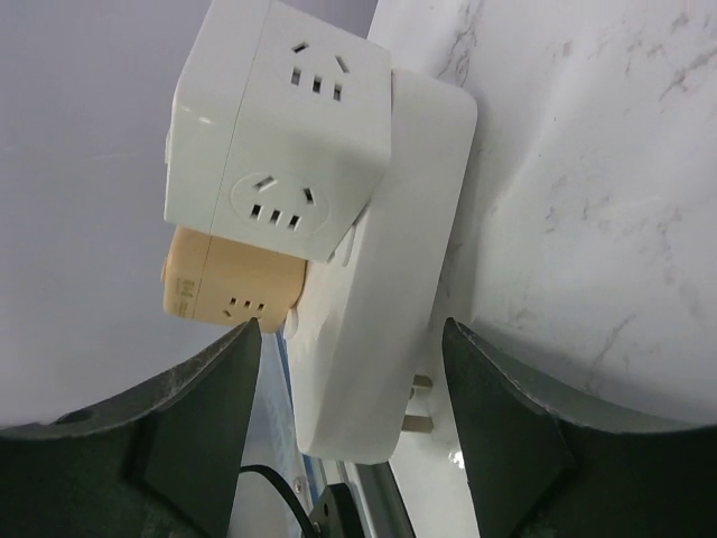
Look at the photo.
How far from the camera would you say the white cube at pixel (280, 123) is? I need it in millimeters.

120 mm

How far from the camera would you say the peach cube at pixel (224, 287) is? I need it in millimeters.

189 mm

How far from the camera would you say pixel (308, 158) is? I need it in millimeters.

127 mm

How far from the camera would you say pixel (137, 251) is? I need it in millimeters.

351 mm

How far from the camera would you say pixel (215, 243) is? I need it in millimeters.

180 mm

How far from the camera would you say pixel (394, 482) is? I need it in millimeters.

192 mm

